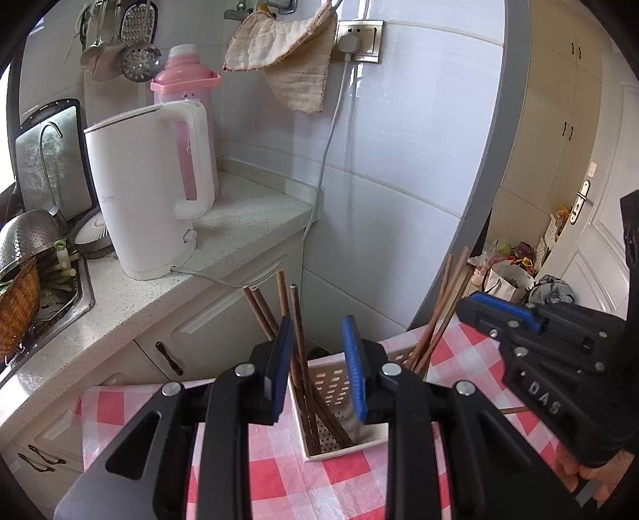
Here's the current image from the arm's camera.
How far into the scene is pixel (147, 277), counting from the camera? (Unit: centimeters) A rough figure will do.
Pixel (147, 277) sits about 32 centimeters away.
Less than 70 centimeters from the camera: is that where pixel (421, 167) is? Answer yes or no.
yes
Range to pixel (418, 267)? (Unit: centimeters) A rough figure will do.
Depth: 45 centimeters.
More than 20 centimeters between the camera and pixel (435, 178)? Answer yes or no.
yes
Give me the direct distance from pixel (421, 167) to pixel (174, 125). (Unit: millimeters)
Just about 371 millimeters.
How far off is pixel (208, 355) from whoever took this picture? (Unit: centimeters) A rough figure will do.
It's 49 centimeters away.
